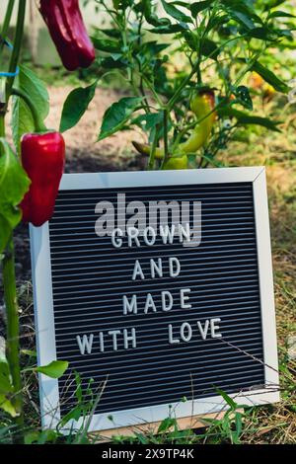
What's the green pepper at pixel (201, 126)'s width? (Unit: metres) Number only. 0.032
Depth comparison between the green pepper at pixel (201, 126) and the black letter board at pixel (157, 294): which is farther? green pepper
Tell me if the black letter board at pixel (157, 294) would slide into a 0.15 m opening without touching the sides. Write 1 for yes and 0 for no. 0
If you stretched a string from the green pepper at pixel (201, 126) straight to the white letter board frame at pixel (49, 317), how long would it be? (Unit: metres) Number only. 0.424
